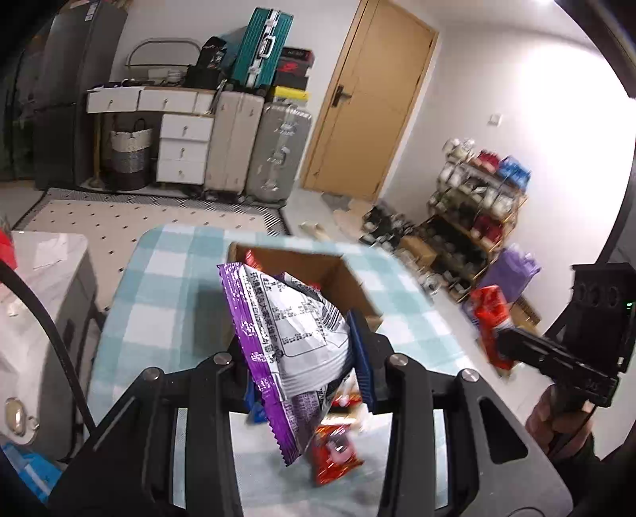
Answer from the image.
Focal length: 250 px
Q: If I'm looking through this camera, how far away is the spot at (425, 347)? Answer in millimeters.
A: ~529 mm.
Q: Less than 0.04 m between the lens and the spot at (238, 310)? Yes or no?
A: No.
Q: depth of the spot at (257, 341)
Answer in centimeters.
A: ~8.5 cm.
